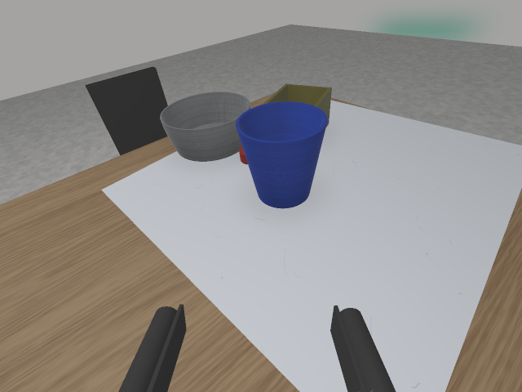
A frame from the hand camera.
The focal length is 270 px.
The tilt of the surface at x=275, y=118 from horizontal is 81°.
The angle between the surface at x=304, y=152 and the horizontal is 82°.
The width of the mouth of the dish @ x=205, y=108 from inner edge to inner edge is 128 millimeters.
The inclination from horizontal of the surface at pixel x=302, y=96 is 90°.
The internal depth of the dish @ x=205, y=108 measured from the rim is 50 millimeters.
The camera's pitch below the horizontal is 41°.
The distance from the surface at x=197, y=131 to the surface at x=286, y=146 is 159 millimeters.
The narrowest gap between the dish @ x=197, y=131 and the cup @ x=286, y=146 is 64 millimeters.
